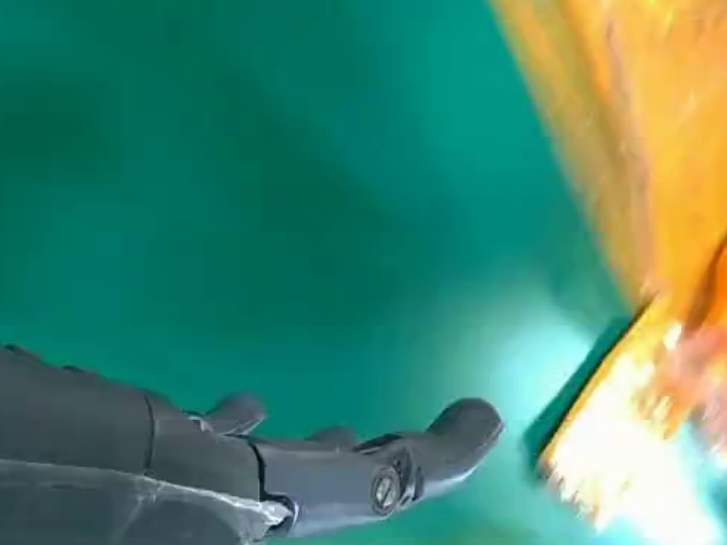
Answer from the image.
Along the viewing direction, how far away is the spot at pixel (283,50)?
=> 195 mm from the camera.
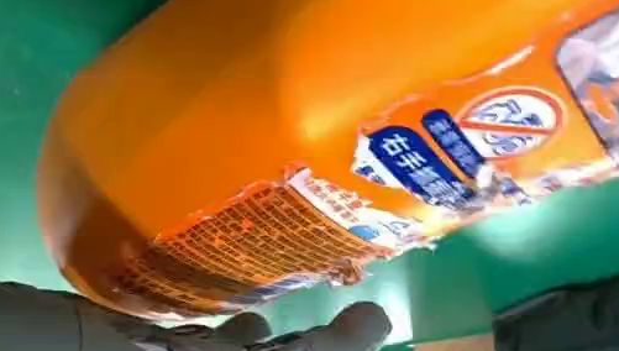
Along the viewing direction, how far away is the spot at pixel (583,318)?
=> 489 mm from the camera.
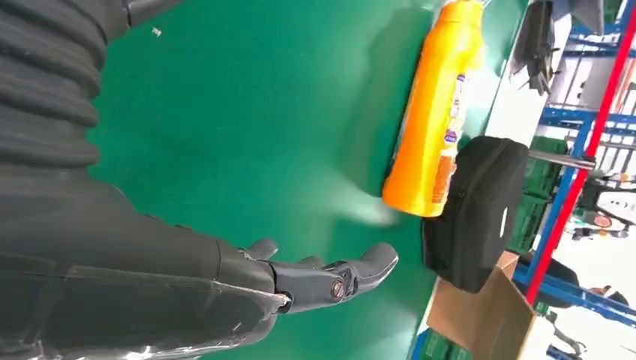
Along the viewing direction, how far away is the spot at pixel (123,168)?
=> 198 mm from the camera.
